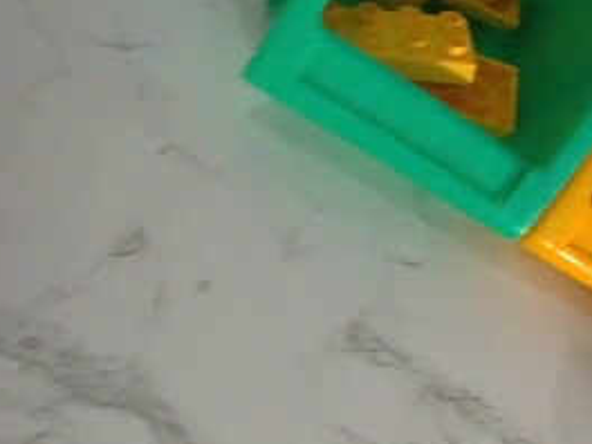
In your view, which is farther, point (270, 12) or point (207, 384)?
point (270, 12)

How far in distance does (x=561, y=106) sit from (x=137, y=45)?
0.510 ft

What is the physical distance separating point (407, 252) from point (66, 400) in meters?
0.14

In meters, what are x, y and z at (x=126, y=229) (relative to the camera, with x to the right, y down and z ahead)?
(-0.053, 0.003, 0.289)

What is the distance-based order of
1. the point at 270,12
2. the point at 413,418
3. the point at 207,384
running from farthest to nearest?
1. the point at 270,12
2. the point at 413,418
3. the point at 207,384

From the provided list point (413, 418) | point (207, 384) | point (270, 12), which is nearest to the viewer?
point (207, 384)

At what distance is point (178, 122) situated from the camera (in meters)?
0.31

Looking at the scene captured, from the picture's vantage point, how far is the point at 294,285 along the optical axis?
12.20 inches

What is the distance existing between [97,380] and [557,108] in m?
0.19

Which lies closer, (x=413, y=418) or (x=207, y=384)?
(x=207, y=384)

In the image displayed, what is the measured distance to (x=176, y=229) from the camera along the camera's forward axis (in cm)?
29.7

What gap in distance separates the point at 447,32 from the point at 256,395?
0.15 m

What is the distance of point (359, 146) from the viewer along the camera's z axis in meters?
0.31

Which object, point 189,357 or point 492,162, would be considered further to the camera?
point 492,162

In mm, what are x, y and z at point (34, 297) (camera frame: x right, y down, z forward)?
(-76, 22, 268)

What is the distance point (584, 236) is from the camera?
329mm

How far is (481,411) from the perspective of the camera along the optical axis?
1.074ft

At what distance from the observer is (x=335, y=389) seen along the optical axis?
302 mm

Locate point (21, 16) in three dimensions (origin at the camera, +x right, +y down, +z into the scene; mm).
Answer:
(-87, -65, 298)

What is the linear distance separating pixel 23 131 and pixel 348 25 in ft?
0.40

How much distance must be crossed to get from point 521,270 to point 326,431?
4.69 inches

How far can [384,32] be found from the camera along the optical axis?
0.33m

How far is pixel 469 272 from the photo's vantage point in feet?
1.15
